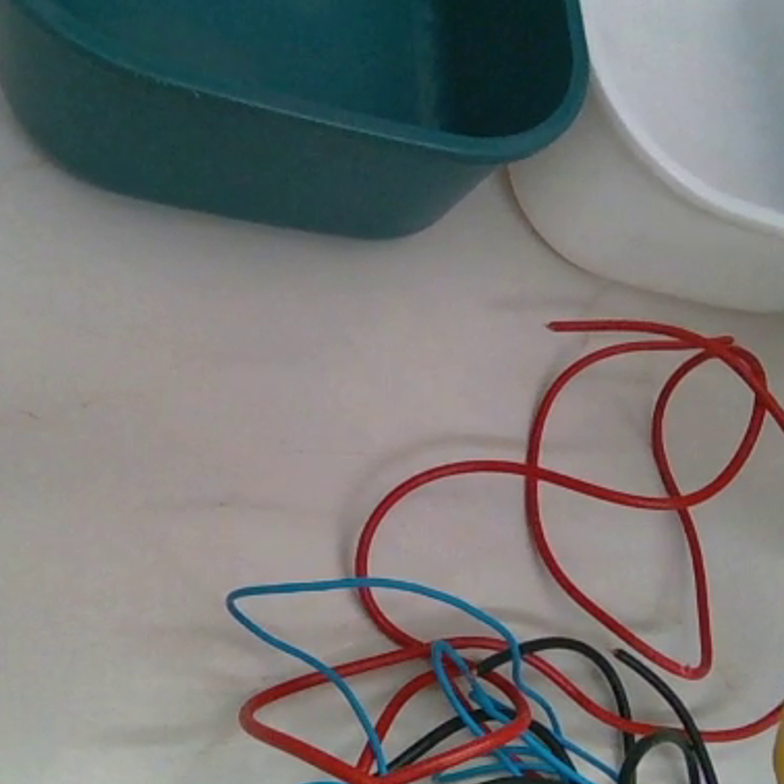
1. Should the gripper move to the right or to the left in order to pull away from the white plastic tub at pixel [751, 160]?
left
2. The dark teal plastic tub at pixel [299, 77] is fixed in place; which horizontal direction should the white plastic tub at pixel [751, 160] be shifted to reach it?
left
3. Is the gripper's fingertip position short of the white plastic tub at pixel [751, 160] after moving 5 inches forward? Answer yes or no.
yes
